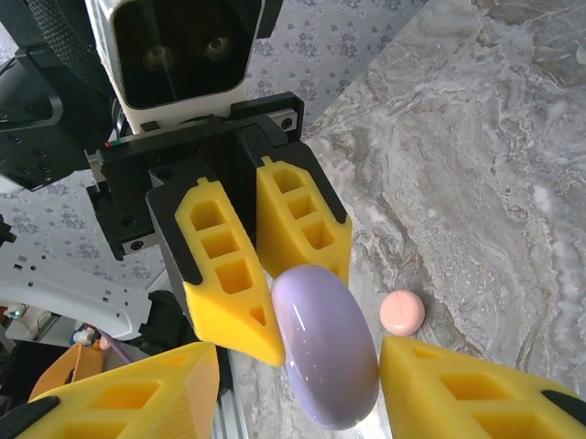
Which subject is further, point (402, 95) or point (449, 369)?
point (402, 95)

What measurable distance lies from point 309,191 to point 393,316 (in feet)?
0.955

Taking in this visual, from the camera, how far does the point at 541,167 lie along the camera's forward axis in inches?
14.56

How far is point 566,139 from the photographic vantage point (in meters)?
0.366

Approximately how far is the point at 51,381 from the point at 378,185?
0.889 m

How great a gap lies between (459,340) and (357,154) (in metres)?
0.330

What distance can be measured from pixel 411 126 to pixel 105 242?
662 mm

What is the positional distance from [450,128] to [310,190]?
0.410 m

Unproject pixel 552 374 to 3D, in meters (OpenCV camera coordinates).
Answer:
(0.210, 0.126, 0.288)

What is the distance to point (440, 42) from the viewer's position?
0.567 metres

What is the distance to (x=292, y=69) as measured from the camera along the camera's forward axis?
700mm

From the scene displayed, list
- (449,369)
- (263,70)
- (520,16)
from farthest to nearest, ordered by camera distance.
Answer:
(263,70)
(520,16)
(449,369)

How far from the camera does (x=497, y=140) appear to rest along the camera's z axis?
0.419 meters

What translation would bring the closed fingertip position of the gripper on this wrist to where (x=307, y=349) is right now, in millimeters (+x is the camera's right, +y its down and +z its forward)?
(2, 0, 3)

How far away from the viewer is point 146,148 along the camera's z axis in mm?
129

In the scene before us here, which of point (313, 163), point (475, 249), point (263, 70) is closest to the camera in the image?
point (313, 163)

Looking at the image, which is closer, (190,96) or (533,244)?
(190,96)

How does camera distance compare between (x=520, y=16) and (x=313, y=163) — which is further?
(x=520, y=16)

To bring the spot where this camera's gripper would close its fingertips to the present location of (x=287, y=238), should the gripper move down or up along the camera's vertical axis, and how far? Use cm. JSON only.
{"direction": "up", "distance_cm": 2.9}

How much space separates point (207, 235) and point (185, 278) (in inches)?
0.64

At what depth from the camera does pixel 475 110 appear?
1.512ft

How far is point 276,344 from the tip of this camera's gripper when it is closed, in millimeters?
15

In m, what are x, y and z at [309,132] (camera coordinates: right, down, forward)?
(0.029, -0.175, 0.712)

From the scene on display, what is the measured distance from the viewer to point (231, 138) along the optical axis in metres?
0.144

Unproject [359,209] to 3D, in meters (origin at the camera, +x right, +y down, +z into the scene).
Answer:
(0.094, -0.015, 0.520)

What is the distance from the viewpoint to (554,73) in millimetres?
409

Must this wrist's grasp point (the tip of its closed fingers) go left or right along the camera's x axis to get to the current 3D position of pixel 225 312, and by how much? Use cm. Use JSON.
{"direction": "left", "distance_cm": 2.2}
